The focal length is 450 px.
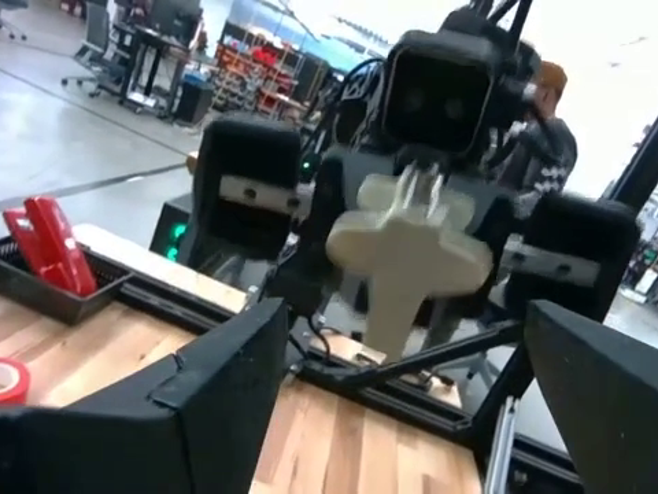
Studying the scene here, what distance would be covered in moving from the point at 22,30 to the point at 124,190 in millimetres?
3511

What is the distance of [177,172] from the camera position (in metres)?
4.61

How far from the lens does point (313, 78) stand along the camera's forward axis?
4.82 m

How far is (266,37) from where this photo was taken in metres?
4.89

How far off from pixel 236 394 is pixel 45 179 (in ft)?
12.25

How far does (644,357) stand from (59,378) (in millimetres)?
592

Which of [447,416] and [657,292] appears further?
[657,292]

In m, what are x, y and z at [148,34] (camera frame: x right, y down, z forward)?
(-2.026, -2.399, 5.207)

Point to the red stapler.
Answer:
[48,239]

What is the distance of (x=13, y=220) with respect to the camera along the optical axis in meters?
0.64

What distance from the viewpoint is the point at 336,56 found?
15.346 feet

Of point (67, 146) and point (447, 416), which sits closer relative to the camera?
point (447, 416)

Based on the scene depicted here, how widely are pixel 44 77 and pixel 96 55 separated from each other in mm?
612

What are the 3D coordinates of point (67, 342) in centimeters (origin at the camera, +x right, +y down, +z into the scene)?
(-32.3, 11.9, 57.8)

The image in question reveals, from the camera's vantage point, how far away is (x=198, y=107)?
220.16 inches

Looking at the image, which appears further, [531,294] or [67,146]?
[67,146]

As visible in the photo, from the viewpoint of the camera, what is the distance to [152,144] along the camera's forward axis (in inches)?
200.61

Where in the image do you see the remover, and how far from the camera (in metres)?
(407, 254), 0.112 metres

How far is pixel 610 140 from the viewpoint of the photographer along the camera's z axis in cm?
387.2
